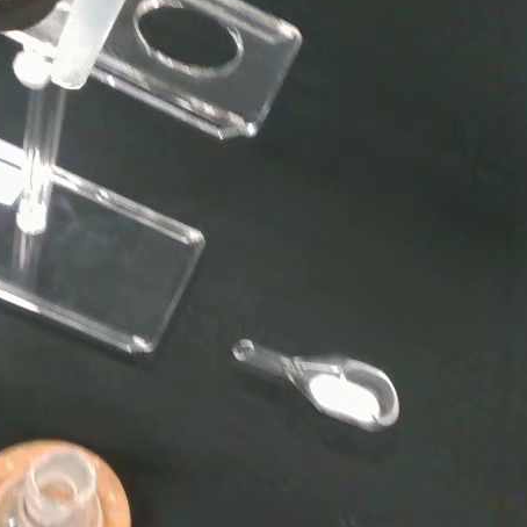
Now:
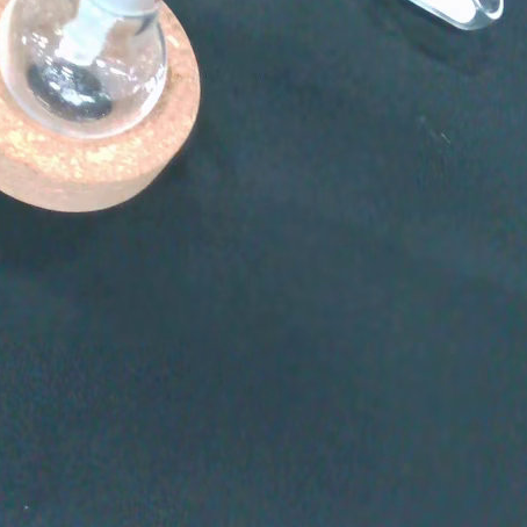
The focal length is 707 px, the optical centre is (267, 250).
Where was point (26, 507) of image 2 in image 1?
out of view
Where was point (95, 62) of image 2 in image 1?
out of view
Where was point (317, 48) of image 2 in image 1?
[243, 461]
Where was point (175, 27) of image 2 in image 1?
[116, 485]
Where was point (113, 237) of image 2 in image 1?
out of view
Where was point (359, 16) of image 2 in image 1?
[279, 429]
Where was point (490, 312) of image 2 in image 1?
out of view
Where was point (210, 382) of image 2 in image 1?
out of view
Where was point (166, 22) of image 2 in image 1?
[109, 484]
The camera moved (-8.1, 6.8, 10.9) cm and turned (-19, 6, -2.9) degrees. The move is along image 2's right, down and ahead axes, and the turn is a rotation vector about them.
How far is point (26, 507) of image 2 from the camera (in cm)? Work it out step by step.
Match in image 1: out of view, so can't triangulate
Estimated depth ≈ 21.1 cm
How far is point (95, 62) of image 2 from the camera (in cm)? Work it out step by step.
Match in image 1: out of view, so can't triangulate
Estimated depth ≈ 20.4 cm
